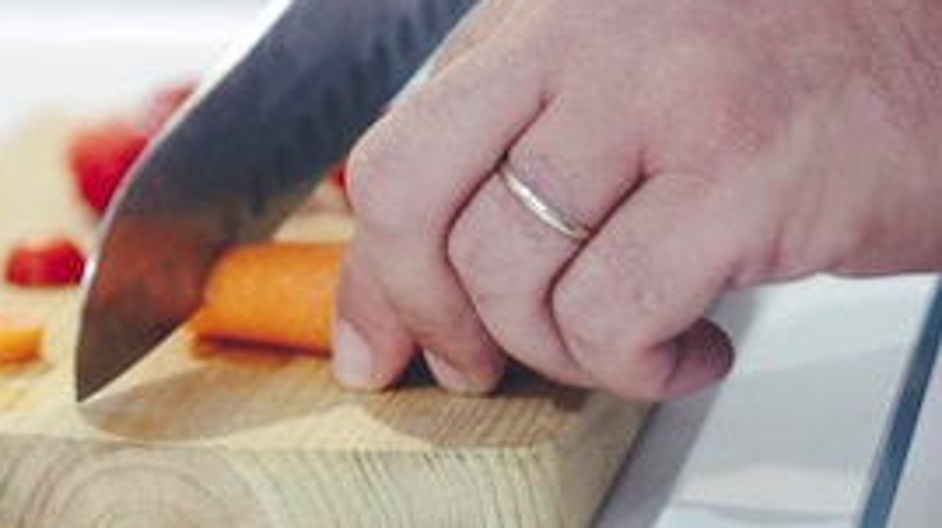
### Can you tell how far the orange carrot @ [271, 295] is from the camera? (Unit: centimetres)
108.2 cm.

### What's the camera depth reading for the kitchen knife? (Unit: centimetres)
113.9 cm.

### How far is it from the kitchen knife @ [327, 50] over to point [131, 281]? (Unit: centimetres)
10.8 cm.

